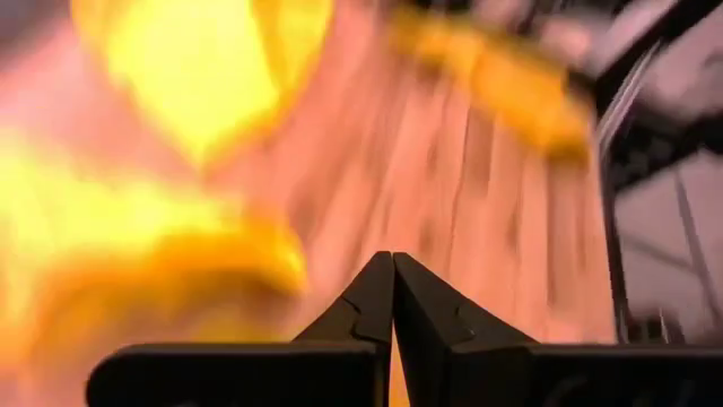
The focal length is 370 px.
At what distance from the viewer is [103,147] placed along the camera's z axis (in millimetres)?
337

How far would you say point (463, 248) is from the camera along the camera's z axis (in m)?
0.409

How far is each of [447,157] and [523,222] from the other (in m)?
0.124

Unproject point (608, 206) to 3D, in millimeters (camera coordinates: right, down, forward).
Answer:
(348, -1, 517)

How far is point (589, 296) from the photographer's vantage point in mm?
433

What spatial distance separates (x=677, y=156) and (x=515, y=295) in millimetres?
539

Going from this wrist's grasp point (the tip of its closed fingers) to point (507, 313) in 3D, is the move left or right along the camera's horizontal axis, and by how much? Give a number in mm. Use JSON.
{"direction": "right", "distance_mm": 143}

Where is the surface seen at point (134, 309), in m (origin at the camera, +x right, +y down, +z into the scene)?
(-0.181, 0.081, 0.286)

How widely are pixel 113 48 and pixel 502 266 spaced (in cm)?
48.7

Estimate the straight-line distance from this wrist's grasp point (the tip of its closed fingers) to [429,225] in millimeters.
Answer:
306

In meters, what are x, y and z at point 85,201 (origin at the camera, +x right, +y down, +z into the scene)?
(-0.221, -0.004, 0.286)

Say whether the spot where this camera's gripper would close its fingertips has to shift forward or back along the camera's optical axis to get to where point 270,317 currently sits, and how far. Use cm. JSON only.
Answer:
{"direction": "forward", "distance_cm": 20.7}

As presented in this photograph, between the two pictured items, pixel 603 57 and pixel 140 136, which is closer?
pixel 140 136

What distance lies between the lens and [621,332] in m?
0.419

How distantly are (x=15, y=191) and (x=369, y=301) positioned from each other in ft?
1.115

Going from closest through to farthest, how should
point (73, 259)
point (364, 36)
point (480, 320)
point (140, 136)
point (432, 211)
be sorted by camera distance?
point (480, 320), point (73, 259), point (140, 136), point (432, 211), point (364, 36)

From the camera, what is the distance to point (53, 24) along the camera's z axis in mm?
381

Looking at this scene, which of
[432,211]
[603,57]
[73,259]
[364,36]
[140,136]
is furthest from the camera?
[603,57]

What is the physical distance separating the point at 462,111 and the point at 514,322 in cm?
28.6

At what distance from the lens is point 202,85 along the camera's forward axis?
398mm

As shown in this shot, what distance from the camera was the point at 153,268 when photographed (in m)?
0.285

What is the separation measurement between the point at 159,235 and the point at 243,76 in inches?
8.49

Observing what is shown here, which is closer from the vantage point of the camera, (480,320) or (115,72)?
(480,320)

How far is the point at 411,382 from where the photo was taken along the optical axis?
8.2 centimetres

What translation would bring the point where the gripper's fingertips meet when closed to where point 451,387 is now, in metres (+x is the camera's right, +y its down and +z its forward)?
(0.004, 0.009, -0.052)

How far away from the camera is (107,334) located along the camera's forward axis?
27.5cm

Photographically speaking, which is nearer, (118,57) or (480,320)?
(480,320)
